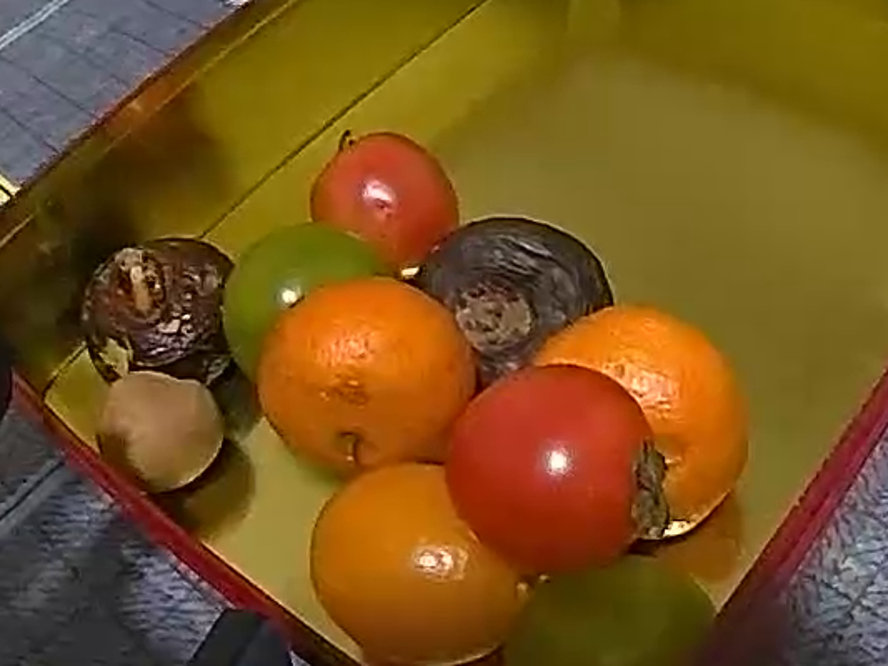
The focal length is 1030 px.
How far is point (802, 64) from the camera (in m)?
0.270
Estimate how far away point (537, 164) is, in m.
0.255
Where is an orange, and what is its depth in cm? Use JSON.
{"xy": [367, 370], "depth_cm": 16.7}
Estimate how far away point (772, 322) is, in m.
0.218
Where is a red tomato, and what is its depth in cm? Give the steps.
Position in the image: (552, 468)
Opposite edges: (515, 372), (592, 566)
Apparent span = sqrt((592 - 515)^2 + (566 - 372)^2) = 209 px
True span ≈ 3.0 cm
Distance from the camera = focal length * true span / apparent span = 1030 * 3.0 / 209 = 14.8 cm
